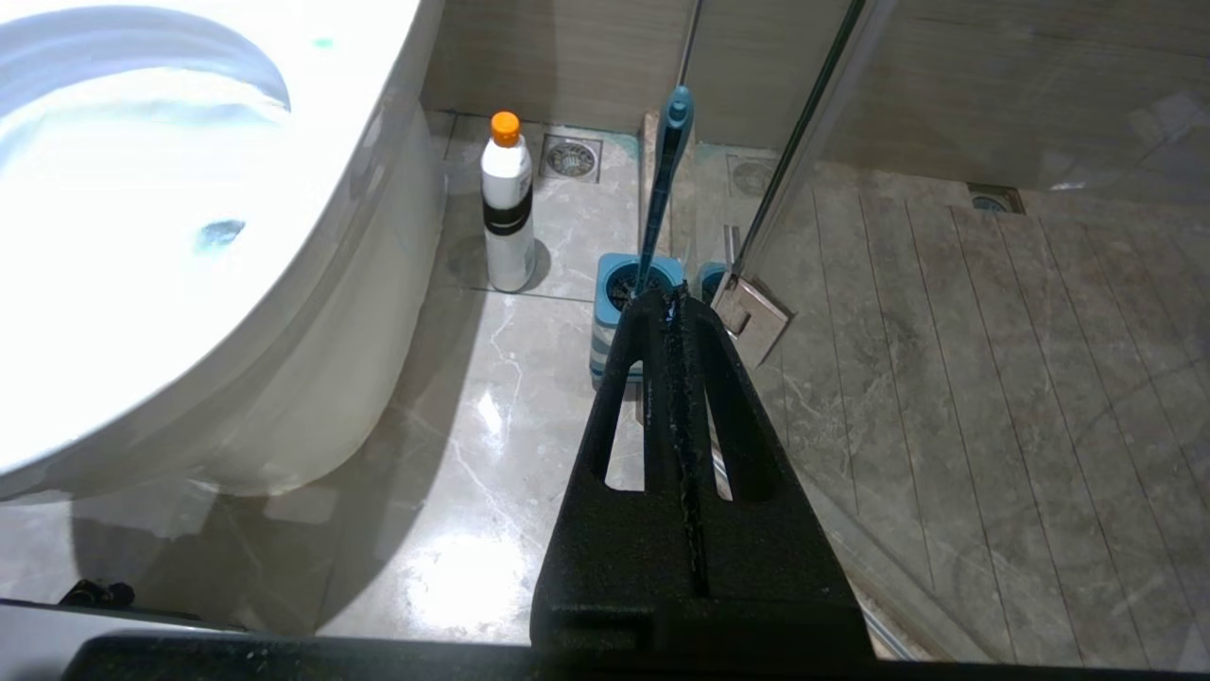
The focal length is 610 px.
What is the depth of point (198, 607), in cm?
64.1
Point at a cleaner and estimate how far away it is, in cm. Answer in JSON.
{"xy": [506, 164], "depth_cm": 69.8}
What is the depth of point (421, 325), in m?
0.83
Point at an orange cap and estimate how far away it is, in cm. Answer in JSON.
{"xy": [506, 124], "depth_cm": 68.1}
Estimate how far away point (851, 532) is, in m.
0.72
